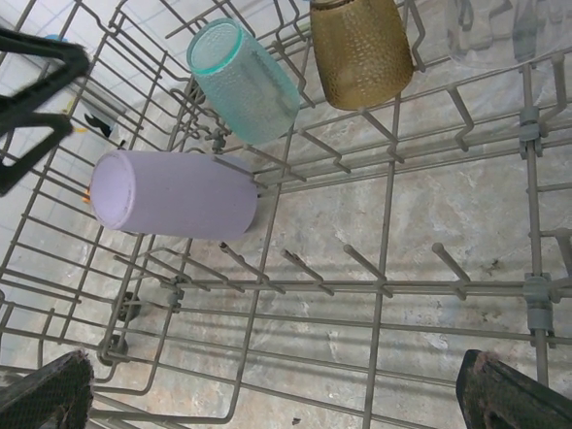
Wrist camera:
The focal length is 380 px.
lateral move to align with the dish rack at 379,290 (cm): 7.0 to the right
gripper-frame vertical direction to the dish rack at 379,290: down
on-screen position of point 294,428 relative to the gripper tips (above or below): below
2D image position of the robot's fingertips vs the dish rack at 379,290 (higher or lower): lower
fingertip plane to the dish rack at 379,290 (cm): 13.5
